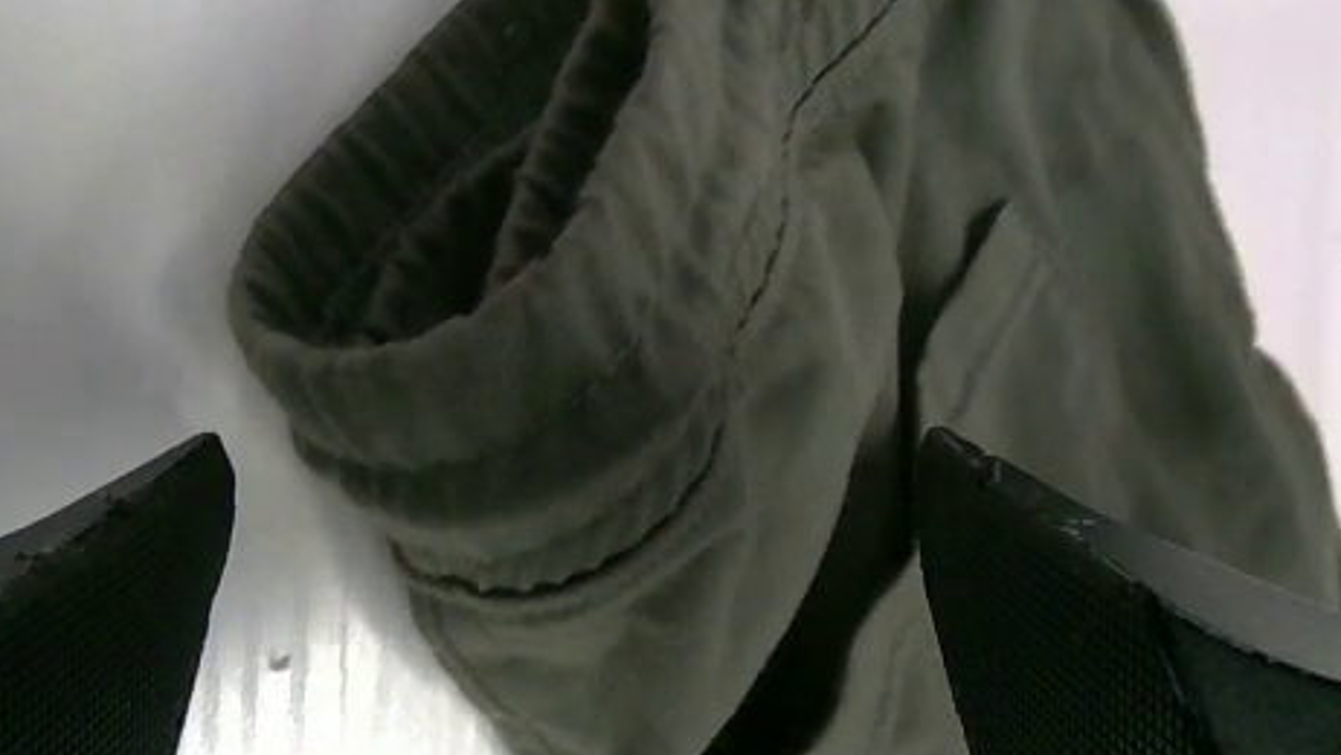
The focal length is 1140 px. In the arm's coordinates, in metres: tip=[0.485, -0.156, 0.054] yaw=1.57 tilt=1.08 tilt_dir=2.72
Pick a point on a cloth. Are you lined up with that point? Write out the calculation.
Cloth: pixel (799, 161)
Going straight down, the gripper lands at: (555, 458)
Offset right in the image: about 0.051 m
Offset up in the image: about 0.045 m
Image right, in the arm's axes = (cos(yaw), sin(yaw)) = (cos(1.57), sin(1.57)) = (0.001, 1.000)
Image up, in the arm's axes = (-sin(yaw), cos(yaw)) = (-1.000, 0.001)
Move = offset right * image right + offset up * image up = 0.051 * (0.001, 1.000) + 0.045 * (-1.000, 0.001) = (-0.045, 0.051) m
Goal = tip + move = (0.485, -0.156) + (-0.045, 0.051) = (0.440, -0.105) m
Distance to move = sqrt((-0.045)^2 + 0.051^2) = 0.068 m
Lined up (within 0.02 m)? 0.068 >= 0.02, so no
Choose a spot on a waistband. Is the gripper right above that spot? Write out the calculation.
Waistband: pixel (491, 297)
Going straight down, the gripper lands at: (555, 458)
Offset right in the image: about -0.021 m
Offset up in the image: about 0.019 m
Image right, in the arm's axes = (cos(yaw), sin(yaw)) = (cos(1.57), sin(1.57)) = (0.001, 1.000)
Image up, in the arm's axes = (-sin(yaw), cos(yaw)) = (-1.000, 0.001)
Move = offset right * image right + offset up * image up = -0.021 * (0.001, 1.000) + 0.019 * (-1.000, 0.001) = (-0.019, -0.021) m
Goal = tip + move = (0.485, -0.156) + (-0.019, -0.021) = (0.466, -0.177) m
Distance to move = sqrt((-0.019)^2 + (-0.021)^2) = 0.028 m
Lined up (within 0.02 m)? 0.028 >= 0.02, so no
